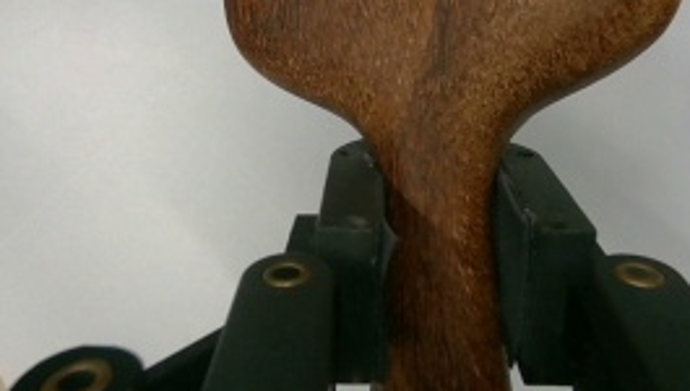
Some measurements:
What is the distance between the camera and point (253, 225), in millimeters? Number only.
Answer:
224
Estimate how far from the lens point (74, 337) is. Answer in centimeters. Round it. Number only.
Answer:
23
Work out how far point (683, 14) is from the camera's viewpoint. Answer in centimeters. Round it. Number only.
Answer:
20
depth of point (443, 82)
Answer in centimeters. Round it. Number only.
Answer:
7
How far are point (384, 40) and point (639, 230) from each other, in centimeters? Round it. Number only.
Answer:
16
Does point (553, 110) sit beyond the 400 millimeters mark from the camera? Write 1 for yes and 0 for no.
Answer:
0
